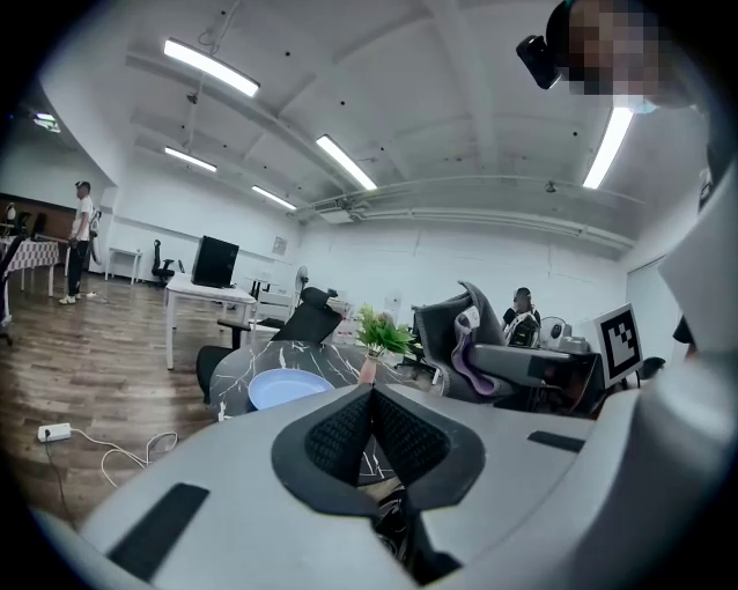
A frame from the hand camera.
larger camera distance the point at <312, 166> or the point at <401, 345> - the point at <312, 166>
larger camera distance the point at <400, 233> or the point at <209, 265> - the point at <400, 233>
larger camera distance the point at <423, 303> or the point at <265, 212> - the point at <265, 212>
